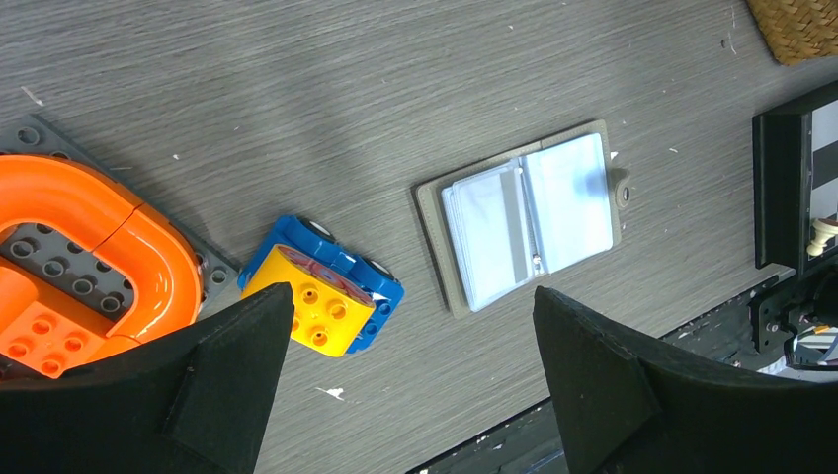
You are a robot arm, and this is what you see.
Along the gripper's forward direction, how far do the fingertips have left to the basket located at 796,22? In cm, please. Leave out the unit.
25.1
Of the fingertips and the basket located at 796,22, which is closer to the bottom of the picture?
the fingertips
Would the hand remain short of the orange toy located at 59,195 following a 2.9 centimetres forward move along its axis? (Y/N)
Y
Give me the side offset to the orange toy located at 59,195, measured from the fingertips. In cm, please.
17.1 left
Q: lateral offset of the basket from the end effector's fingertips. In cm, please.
29.2 right
